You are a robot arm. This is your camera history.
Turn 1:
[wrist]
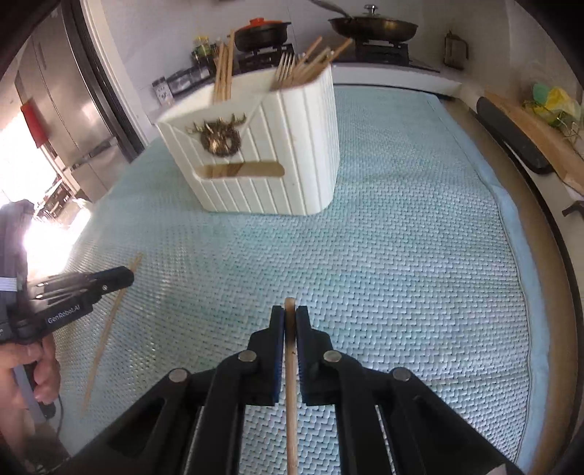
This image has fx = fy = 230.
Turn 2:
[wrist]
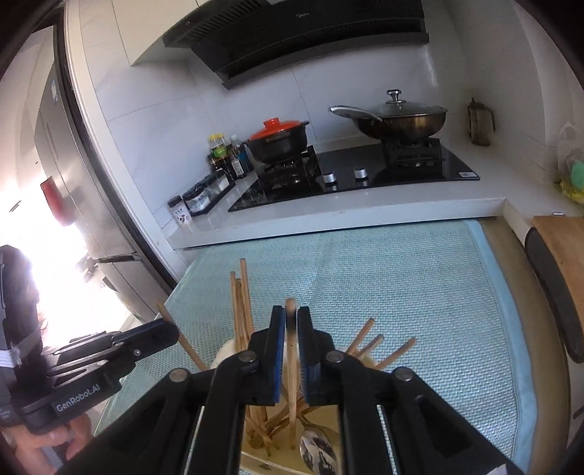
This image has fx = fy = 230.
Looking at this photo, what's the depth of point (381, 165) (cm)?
61.1
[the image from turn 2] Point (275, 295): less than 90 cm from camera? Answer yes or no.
yes
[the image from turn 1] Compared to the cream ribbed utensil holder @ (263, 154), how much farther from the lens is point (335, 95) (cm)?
25.5
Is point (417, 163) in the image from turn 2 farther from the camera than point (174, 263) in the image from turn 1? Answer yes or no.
yes
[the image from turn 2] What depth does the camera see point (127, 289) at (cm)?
117.6
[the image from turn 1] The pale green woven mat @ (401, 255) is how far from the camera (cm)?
17.5
